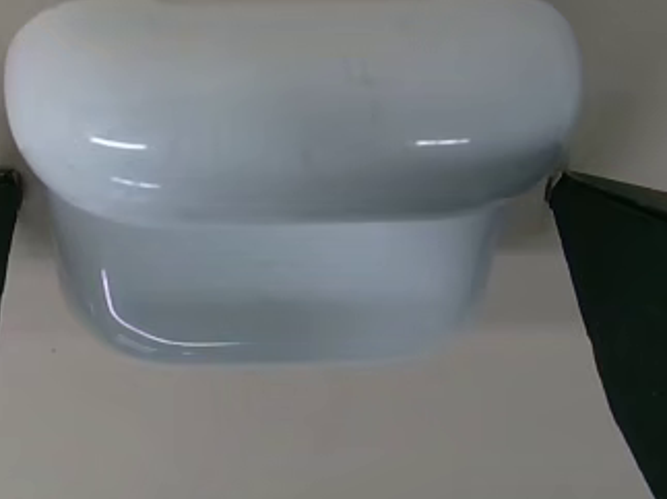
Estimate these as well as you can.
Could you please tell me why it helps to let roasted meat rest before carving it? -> Resting helps the meat keep more of its juices when it is cut.
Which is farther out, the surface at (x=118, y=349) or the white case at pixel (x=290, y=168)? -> surface at (x=118, y=349)
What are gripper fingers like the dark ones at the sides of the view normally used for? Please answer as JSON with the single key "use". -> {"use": "grasping and holding objects"}
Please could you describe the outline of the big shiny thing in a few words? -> A wide oblong with rounded ends
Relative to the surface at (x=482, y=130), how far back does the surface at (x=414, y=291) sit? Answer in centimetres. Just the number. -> 2.1
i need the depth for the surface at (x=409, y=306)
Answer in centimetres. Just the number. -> 9.8
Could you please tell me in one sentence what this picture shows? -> A glossy white object with rounded edges is seen up close against a plain beige surface, with dark gripper fingers at the left and right edges.
